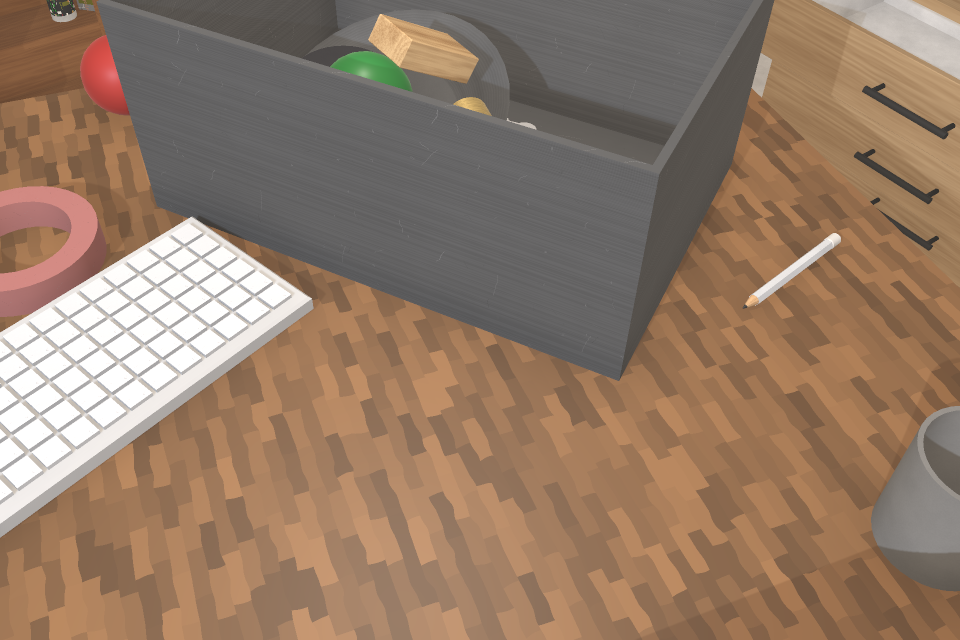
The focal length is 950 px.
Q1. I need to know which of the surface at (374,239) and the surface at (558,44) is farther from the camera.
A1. The surface at (558,44)

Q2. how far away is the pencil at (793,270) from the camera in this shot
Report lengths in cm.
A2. 68.5 centimeters

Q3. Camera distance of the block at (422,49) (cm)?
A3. 65.5 centimeters

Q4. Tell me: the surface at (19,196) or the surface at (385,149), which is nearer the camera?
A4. The surface at (385,149)

